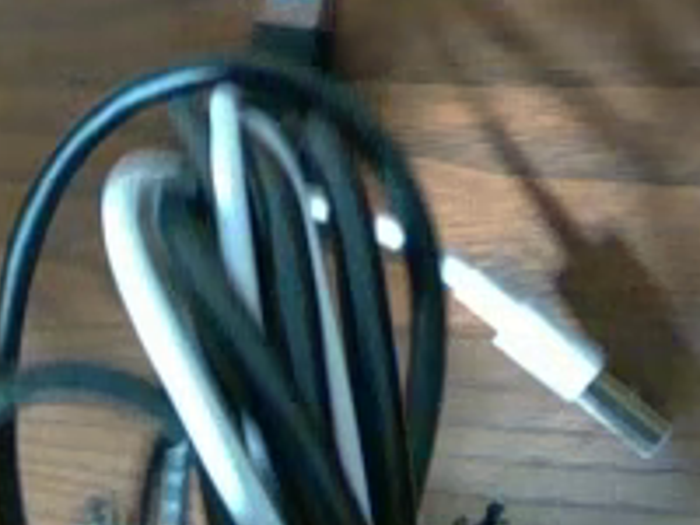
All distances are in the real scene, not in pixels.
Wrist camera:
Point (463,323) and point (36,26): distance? approximately 5 in
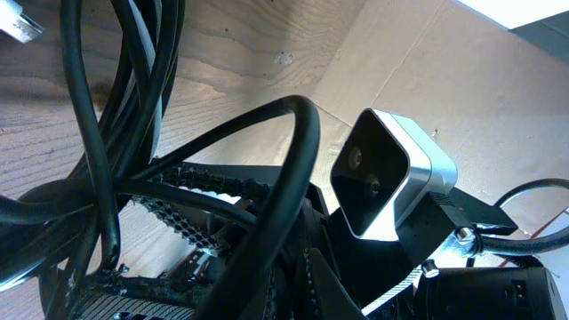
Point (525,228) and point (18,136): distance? approximately 47 in
